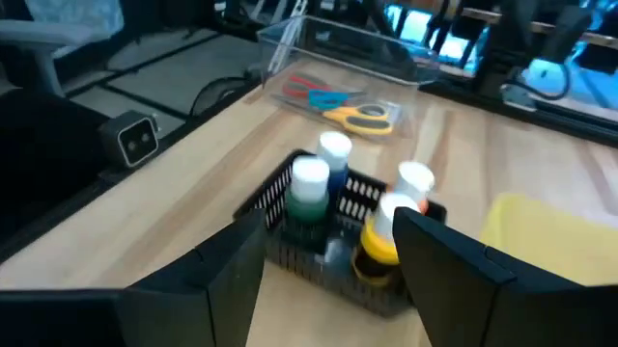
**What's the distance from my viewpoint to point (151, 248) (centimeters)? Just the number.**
27.4

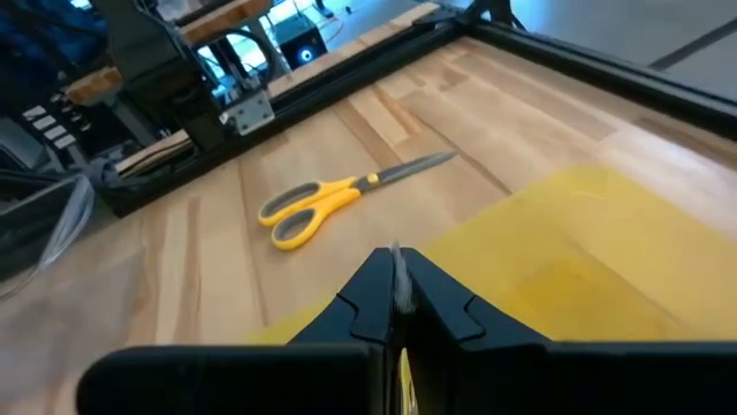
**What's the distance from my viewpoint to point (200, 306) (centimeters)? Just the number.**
32.3

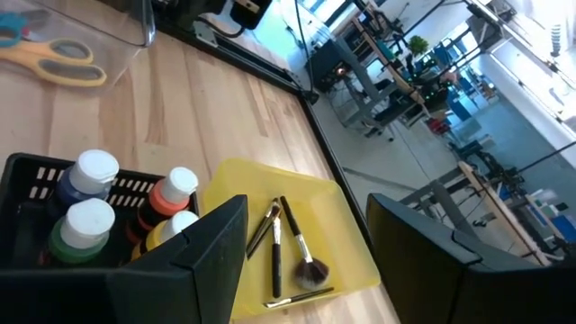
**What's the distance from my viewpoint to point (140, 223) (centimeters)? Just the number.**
27.7

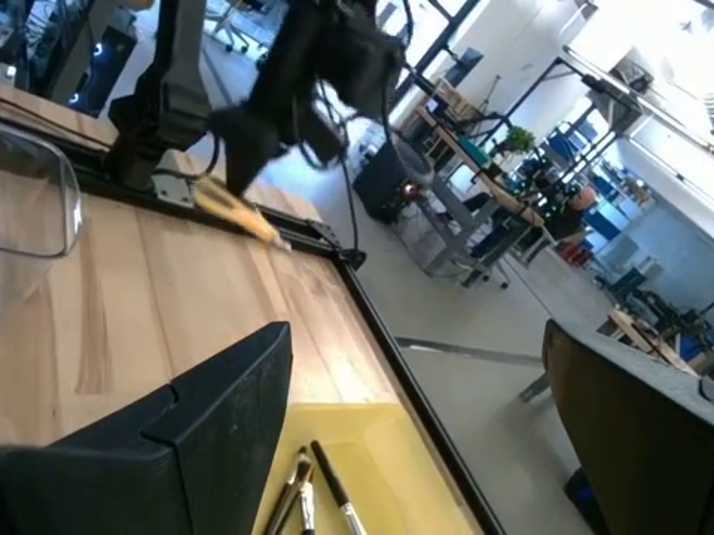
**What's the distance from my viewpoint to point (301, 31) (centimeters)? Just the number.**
44.7

